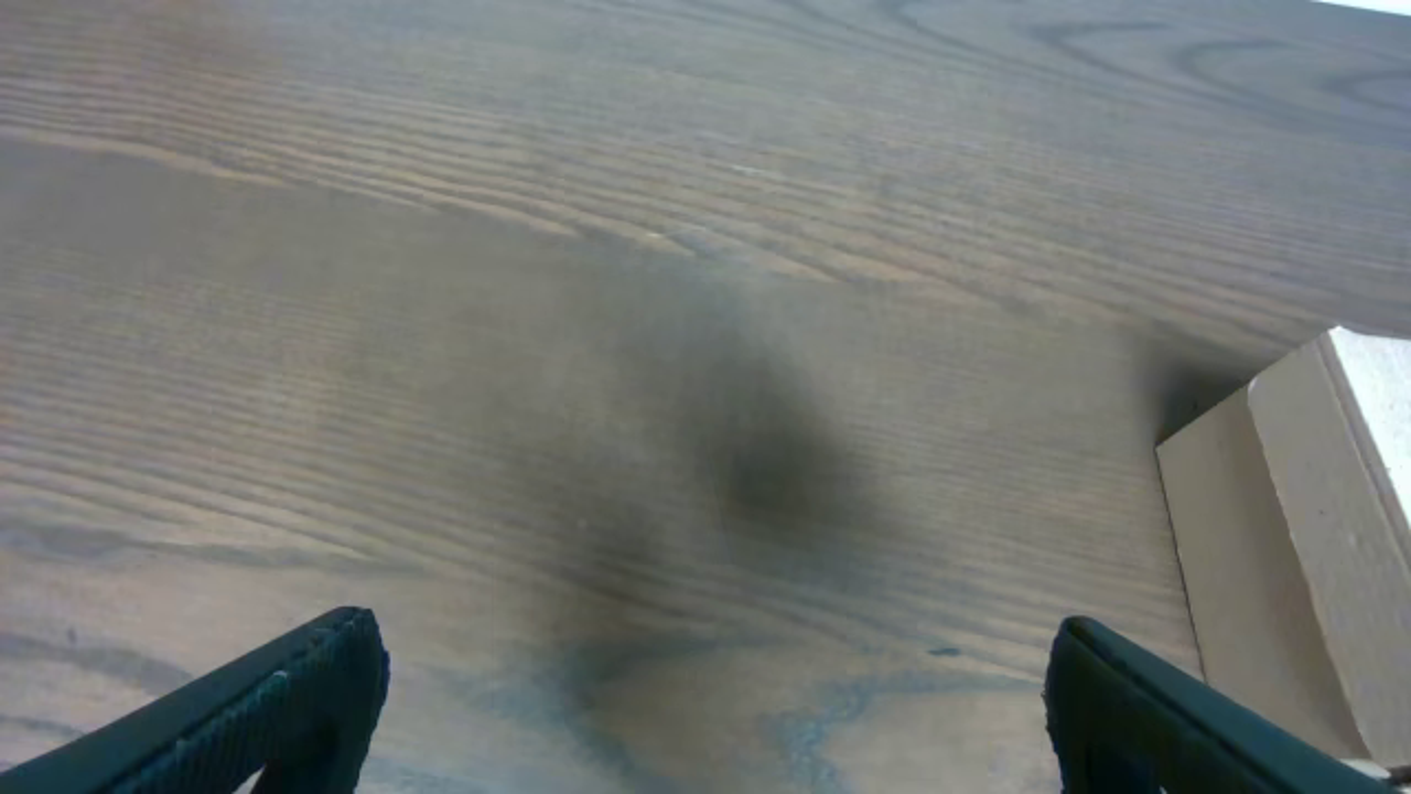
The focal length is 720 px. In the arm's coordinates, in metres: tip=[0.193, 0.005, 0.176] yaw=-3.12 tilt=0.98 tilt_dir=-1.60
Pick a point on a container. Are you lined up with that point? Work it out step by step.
Container: at (1301, 550)
Where the gripper would land if it went straight down: (667, 753)
Offset right in the picture ≈ 0.213 m
Offset up in the picture ≈ 0.059 m
Picture right, in the arm's axes = (cos(yaw), sin(yaw)) = (cos(-3.12), sin(-3.12)) = (-1.000, -0.022)
Picture up, in the arm's axes = (-sin(yaw), cos(yaw)) = (0.022, -1.000)
Move = offset right × picture right + offset up × picture up = 0.213 × (-1.000, -0.022) + 0.059 × (0.022, -1.000) = (-0.212, -0.064) m
Goal = tip + move = (0.193, 0.005) + (-0.212, -0.064) = (-0.019, -0.059) m
Length of the move = √((-0.212)² + (-0.064)²) = 0.221 m
Lined up (within 0.02 m)? 0.221 ≥ 0.02, so no
